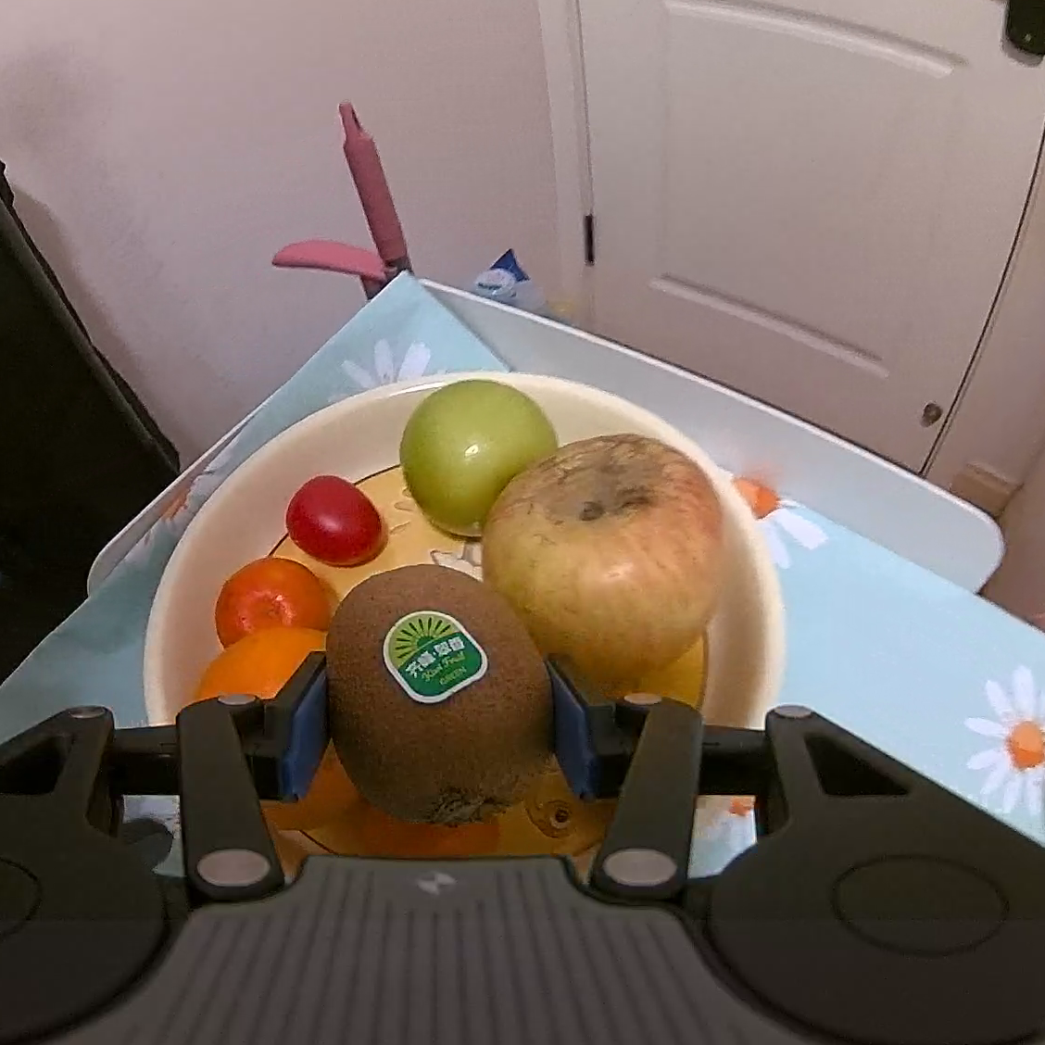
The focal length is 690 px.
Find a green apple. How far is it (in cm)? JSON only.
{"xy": [472, 434], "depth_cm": 22.0}
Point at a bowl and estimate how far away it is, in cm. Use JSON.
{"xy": [349, 442], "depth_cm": 26.8}
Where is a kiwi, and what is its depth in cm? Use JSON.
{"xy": [436, 676], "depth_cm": 11.9}
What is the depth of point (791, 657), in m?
0.21
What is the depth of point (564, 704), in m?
0.12
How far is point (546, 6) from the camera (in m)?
0.92
